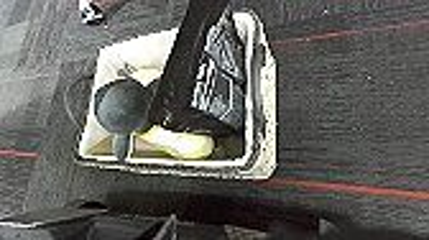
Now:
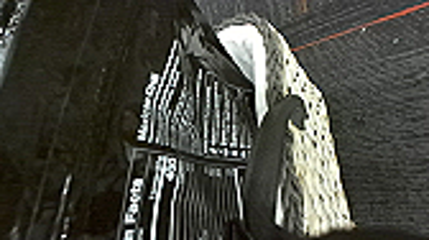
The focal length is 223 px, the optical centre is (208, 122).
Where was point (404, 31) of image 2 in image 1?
[325, 45]
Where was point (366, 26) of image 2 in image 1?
[309, 38]
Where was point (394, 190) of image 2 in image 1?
[304, 120]
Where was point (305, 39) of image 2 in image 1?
[278, 38]
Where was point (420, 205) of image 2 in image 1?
[312, 127]
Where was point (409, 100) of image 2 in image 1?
[319, 79]
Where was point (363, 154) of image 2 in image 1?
[294, 103]
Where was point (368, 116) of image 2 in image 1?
[300, 84]
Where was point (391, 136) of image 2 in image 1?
[308, 95]
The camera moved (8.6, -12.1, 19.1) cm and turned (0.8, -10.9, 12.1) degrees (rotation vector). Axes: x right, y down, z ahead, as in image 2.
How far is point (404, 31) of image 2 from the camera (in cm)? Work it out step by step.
Same point in image 1: (325, 45)
Lens distortion: small
Corrected for the turn = (325, 45) rotated by (-0.8, 10.9, -12.1) degrees = (363, 9)
Disparity in x = 363 - 404 = -41 px
Pixels from centre = 363 - 208 = 155 px
Depth = (focal length * move right - pixels from centre * move ahead) / disparity = (223 * 8.6 - 155 * 19.1) / (-41) = (1917.8 - 2960.5) / (-41) = -1042.7 / (-41) = 25.4 cm
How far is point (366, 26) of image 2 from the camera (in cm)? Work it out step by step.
Same point in image 1: (309, 38)
Lens distortion: small
Corrected for the turn = (309, 38) rotated by (-0.8, 10.9, -12.1) degrees = (342, 7)
Disparity in x = 342 - 366 = -24 px
Pixels from centre = 342 - 208 = 134 px
Depth = (focal length * move right - pixels from centre * move ahead) / disparity = (223 * 8.6 - 134 * 19.1) / (-24) = (1917.8 - 2559.4) / (-24) = -641.6 / (-24) = 26.7 cm
